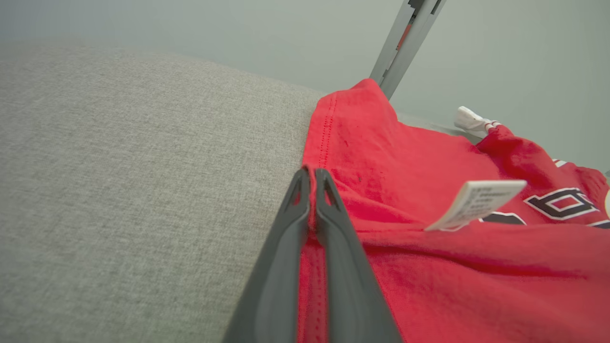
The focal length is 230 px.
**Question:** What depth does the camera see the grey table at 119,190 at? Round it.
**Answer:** I'd say 12 cm.

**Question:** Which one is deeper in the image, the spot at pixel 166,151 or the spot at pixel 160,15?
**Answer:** The spot at pixel 160,15, by depth.

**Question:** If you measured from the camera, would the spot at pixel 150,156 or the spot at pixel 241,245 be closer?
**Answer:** The nearer one is the spot at pixel 241,245.

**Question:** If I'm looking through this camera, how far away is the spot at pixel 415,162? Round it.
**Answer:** I'd estimate 20 cm.

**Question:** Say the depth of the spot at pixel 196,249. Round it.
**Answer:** It's 11 cm away.

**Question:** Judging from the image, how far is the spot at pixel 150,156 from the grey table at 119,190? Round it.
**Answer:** roughly 3 cm

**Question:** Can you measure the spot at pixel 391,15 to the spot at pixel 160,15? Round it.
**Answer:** Roughly 47 cm.

